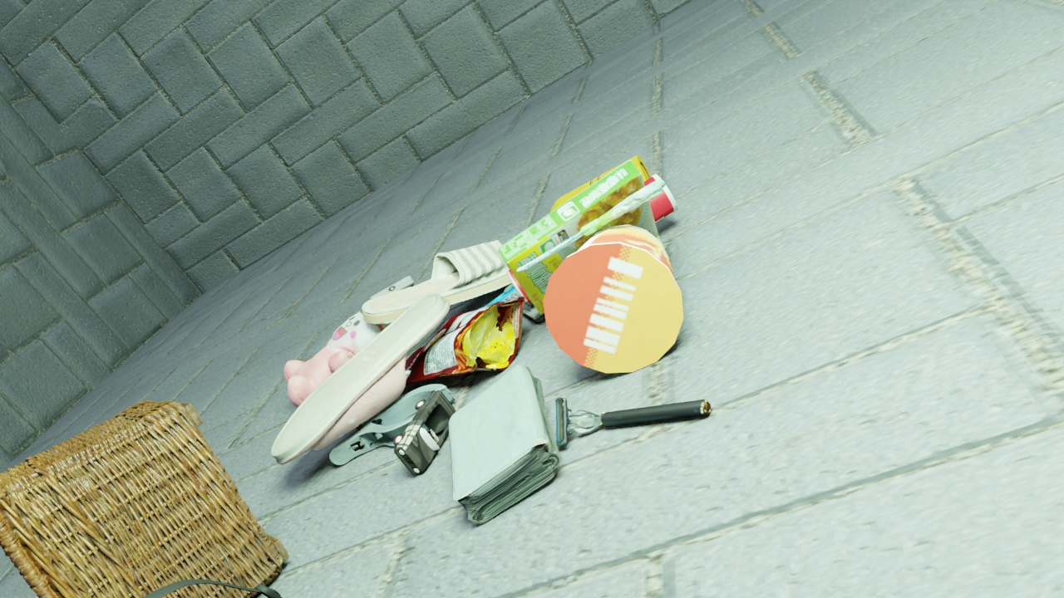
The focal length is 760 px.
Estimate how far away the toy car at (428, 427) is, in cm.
78.7
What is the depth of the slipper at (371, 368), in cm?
91.2
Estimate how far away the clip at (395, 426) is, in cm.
89.6
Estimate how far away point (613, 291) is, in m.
0.68
